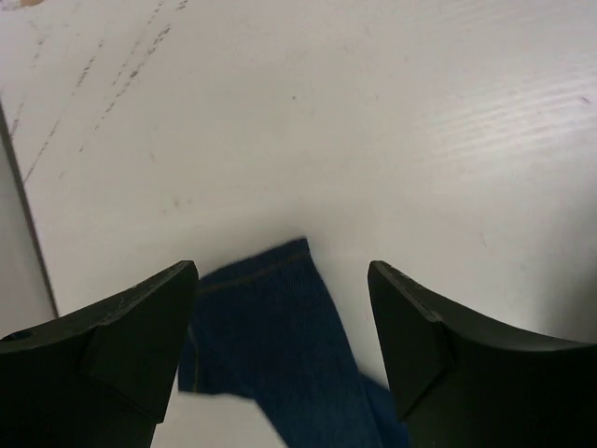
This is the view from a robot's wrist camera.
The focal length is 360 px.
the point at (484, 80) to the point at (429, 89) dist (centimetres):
3
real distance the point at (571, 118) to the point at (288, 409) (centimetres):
23
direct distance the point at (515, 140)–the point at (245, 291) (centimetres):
17
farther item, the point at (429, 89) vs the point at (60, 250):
point at (60, 250)
